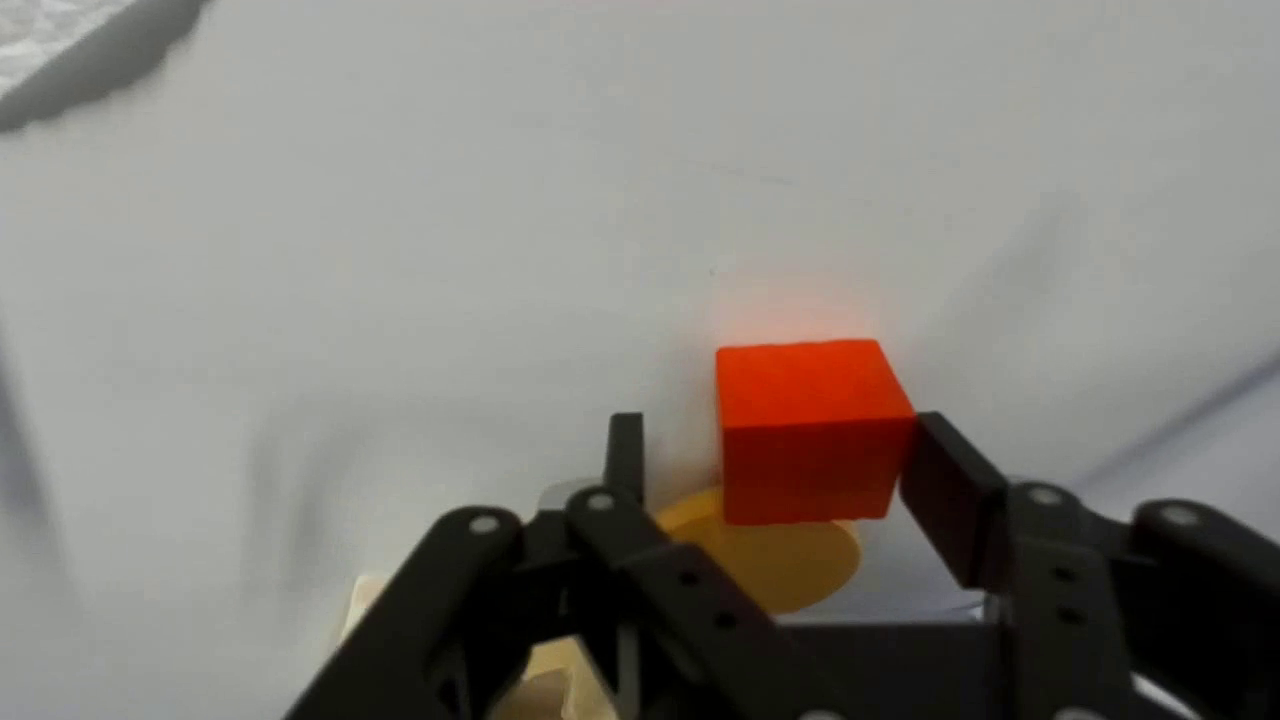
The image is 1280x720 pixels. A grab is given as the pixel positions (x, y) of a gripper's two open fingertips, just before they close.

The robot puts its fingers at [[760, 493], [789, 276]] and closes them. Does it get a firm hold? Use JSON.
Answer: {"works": true}

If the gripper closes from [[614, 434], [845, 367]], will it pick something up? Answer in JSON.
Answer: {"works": false, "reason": "finger_hits_object"}

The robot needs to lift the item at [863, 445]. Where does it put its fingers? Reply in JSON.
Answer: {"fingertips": [[667, 404], [915, 397]]}

